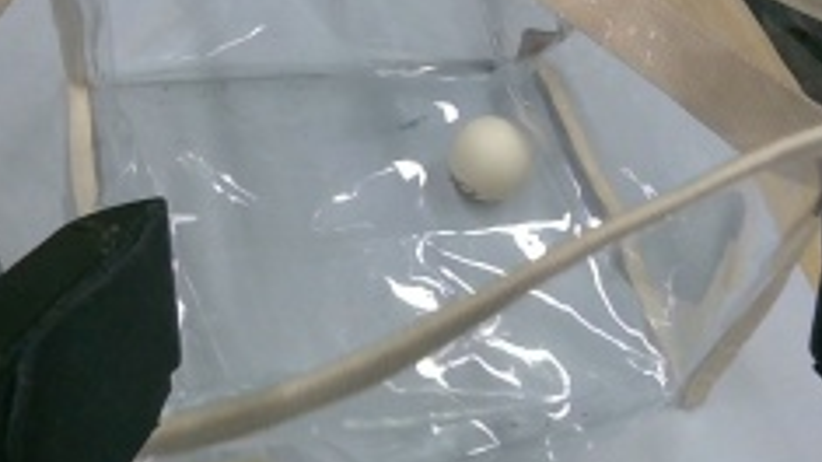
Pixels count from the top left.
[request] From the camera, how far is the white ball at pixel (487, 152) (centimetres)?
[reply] About 36.2 centimetres
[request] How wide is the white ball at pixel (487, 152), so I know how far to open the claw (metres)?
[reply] About 0.039 metres
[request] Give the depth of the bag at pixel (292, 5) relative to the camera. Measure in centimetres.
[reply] About 41.2 centimetres
